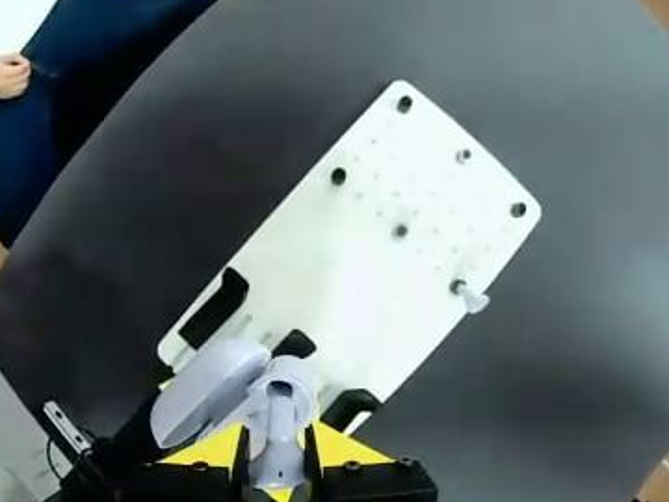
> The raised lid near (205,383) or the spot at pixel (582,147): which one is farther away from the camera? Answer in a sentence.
Looking at the raised lid near (205,383) and the spot at pixel (582,147), the one further back is the spot at pixel (582,147).
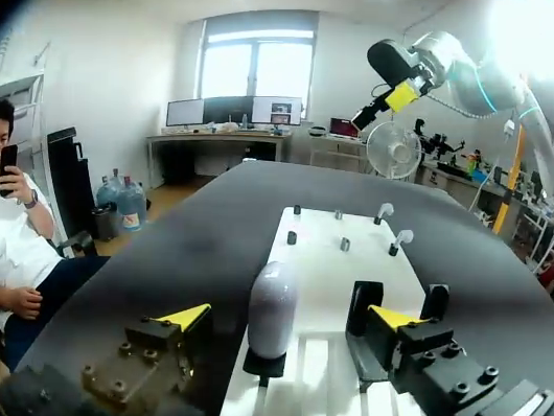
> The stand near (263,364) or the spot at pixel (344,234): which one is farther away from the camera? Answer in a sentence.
Looking at the stand near (263,364) and the spot at pixel (344,234), the one further back is the spot at pixel (344,234).
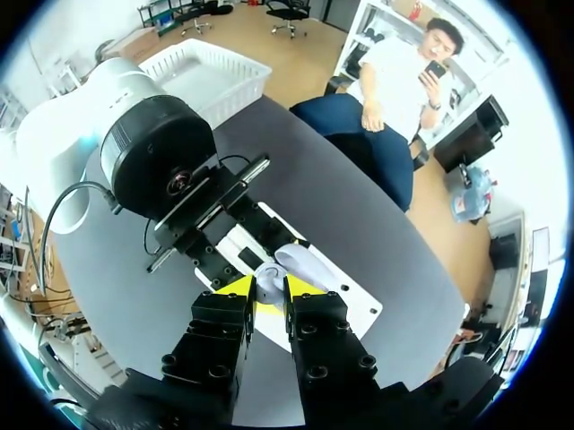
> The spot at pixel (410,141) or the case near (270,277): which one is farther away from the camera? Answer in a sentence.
Looking at the spot at pixel (410,141) and the case near (270,277), the one further back is the spot at pixel (410,141).
